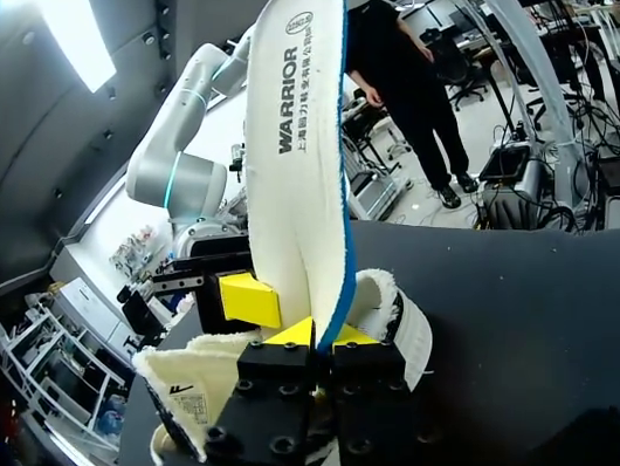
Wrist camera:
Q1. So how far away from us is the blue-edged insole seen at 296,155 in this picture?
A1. Looks like 9.8 centimetres.

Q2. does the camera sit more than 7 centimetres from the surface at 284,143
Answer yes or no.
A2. yes

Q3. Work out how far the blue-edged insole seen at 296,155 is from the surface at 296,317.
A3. roughly 7.6 centimetres

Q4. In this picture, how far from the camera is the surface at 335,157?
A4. Roughly 8.2 centimetres.

